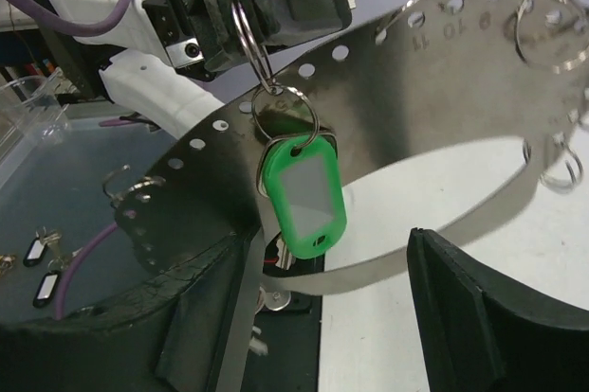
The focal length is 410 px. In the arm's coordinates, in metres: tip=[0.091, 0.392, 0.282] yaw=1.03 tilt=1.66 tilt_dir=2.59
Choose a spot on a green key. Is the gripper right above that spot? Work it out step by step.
Green key: at (300, 169)
Where the gripper would land: below the picture
Offset right in the picture ≈ -0.010 m
Offset up in the picture ≈ 0.013 m
Picture right, in the arm's axes = (cos(yaw), sin(yaw)) = (cos(1.03), sin(1.03)) = (0.515, 0.857)
Picture up, in the arm's axes = (-sin(yaw), cos(yaw)) = (-0.857, 0.515)
Move = offset right · picture right + offset up · picture up = -0.010 · (0.515, 0.857) + 0.013 · (-0.857, 0.515) = (-0.016, -0.002) m
Goal = tip + move = (0.091, 0.392) + (-0.016, -0.002) = (0.075, 0.390) m
Length of the move = √((-0.016)² + (-0.002)²) = 0.016 m
Lined up (within 0.02 m)? 0.016 < 0.02, so yes
